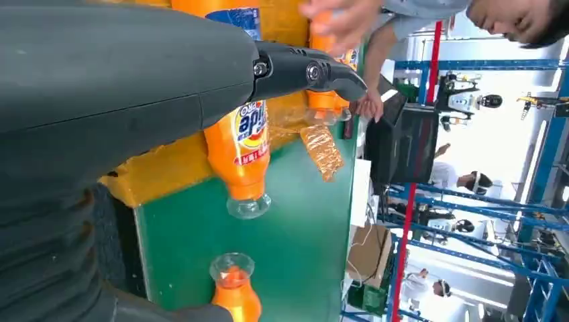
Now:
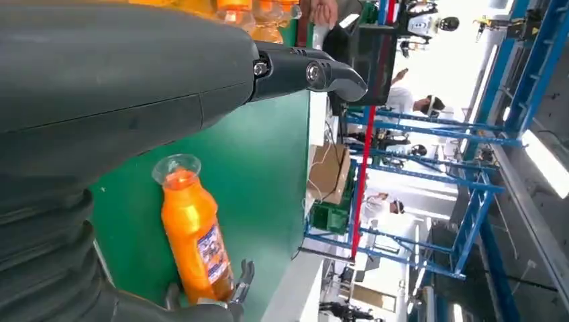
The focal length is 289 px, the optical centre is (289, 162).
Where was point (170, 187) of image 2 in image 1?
[223, 285]
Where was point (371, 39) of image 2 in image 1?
[412, 117]
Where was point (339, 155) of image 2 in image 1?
[381, 238]
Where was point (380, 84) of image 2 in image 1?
[422, 163]
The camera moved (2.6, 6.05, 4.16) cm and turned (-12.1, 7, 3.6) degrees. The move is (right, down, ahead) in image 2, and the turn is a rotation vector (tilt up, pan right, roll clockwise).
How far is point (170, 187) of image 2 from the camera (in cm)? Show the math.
In image 1: (223, 285)
Lens distortion: small
Corrected for the turn = (223, 285) rotated by (12.1, -7, -3.6) degrees = (196, 225)
Parallax in y = 225 - 187 = 38 px
Pixels from centre = 225 - 162 = 63 px
Depth = (focal length × move down - pixels from centre × move ahead) / parallax = (289 × 6.05 - 63 × 4.16) / 38 = (1748.45 - 262.08) / 38 = 1486.37 / 38 = 39.1 cm
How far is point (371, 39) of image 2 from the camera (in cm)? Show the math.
In image 1: (412, 117)
Lens distortion: small
Corrected for the turn = (412, 117) rotated by (12.1, -7, -3.6) degrees = (373, 48)
Parallax in y = 48 - 39 = 9 px, too small to triangulate
Estimated depth ≈ 170.8 cm
